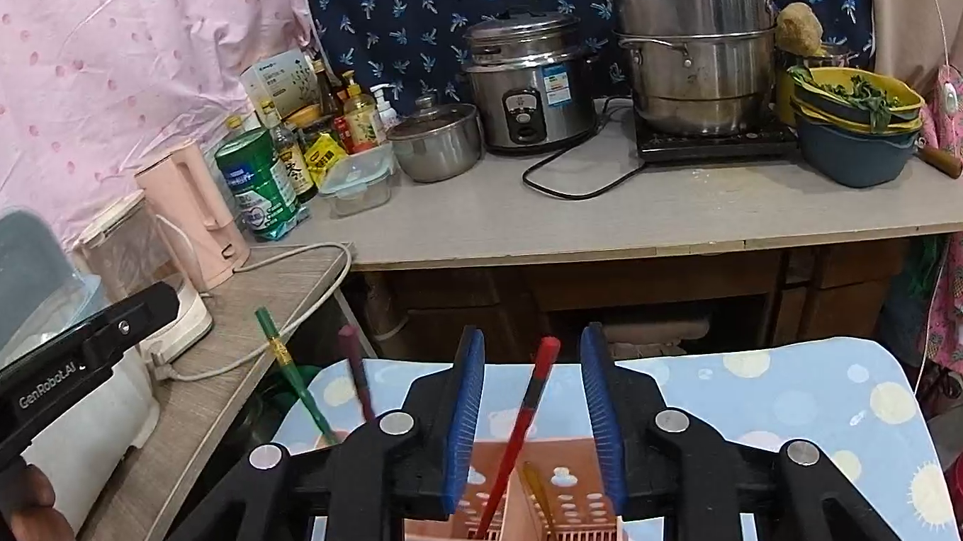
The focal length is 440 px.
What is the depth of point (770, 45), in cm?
61.0
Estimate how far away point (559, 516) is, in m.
0.272
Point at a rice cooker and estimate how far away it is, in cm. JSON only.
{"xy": [527, 70], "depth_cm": 75.9}
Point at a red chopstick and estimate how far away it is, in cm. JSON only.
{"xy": [511, 447], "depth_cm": 21.5}
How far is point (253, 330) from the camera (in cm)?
49.0
